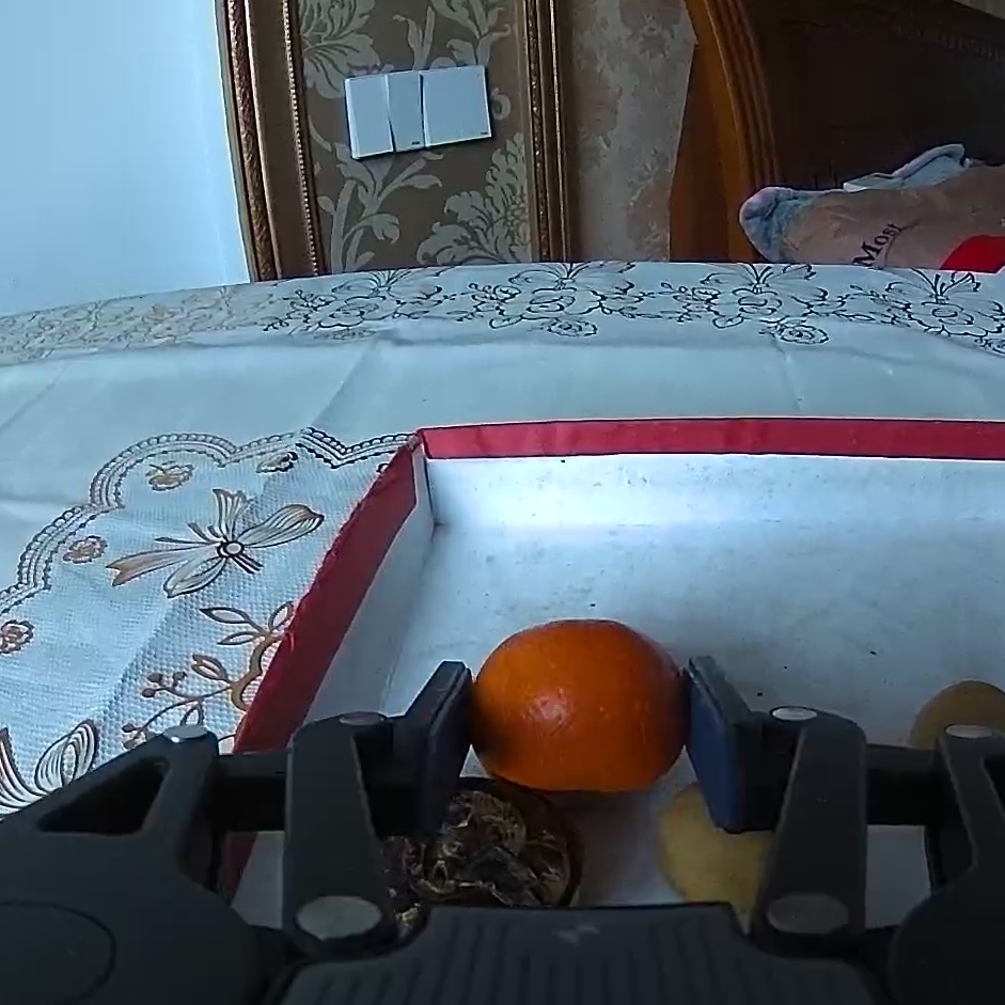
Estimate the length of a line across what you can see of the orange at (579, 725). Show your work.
Actual size ≈ 3.1 cm
Opposite edges: (579, 619), (579, 789)
Apparent size = 789 − 619 = 170 px
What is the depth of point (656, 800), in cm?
16.1
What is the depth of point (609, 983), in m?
0.052
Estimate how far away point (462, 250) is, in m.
0.914
